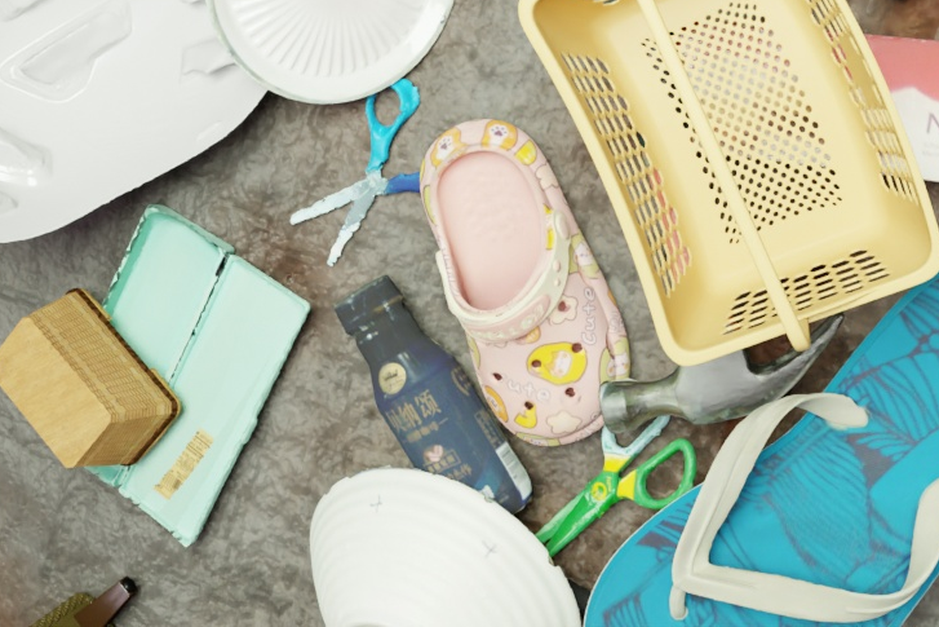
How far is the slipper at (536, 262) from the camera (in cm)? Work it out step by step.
Edge pixels: (464, 122), (582, 439)
Real size across the view ≈ 19.2 cm
Apparent size = √((582 − 464)² + (439 − 122)²) = 338 px
Focal length ≈ 1190 px
Distance = focal length × real size ÷ apparent size = 1190 × 19.2 ÷ 338 = 67.6 cm
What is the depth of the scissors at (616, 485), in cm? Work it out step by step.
Edge pixels: (535, 534), (696, 462)
Real size across the view ≈ 10.4 cm
Apparent size = √((696 − 535)² + (534 − 462)²) = 176 px
Distance = focal length × real size ÷ apparent size = 1190 × 10.4 ÷ 176 = 70.3 cm
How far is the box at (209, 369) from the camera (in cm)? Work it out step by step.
Edge pixels: (233, 248), (119, 492)
Real size across the view ≈ 17.7 cm
Apparent size = √((233 − 119)² + (492 − 248)²) = 269 px
Distance = focal length × real size ÷ apparent size = 1190 × 17.7 ÷ 269 = 78.3 cm
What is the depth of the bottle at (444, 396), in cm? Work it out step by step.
Edge pixels: (370, 282), (517, 514)
Real size across the view ≈ 16.4 cm
Apparent size = √((517 − 370)² + (514 − 282)²) = 275 px
Distance = focal length × real size ÷ apparent size = 1190 × 16.4 ÷ 275 = 71.0 cm
